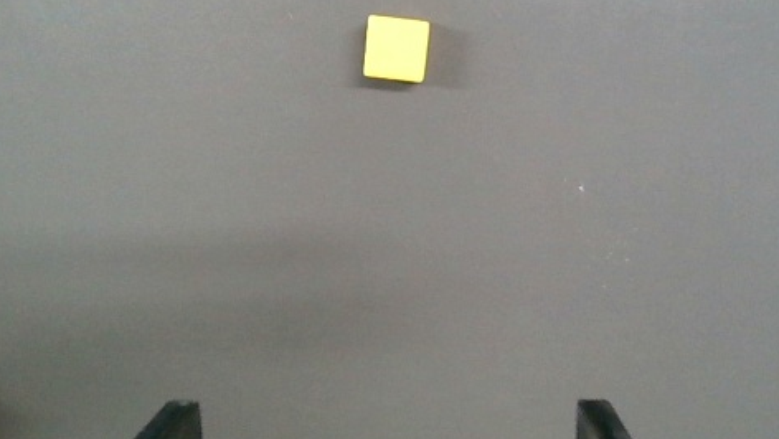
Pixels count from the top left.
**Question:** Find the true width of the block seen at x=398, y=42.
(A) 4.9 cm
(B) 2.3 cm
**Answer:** (A) 4.9 cm

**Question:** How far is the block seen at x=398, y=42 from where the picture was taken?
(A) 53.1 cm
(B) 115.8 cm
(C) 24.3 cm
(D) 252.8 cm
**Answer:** (A) 53.1 cm

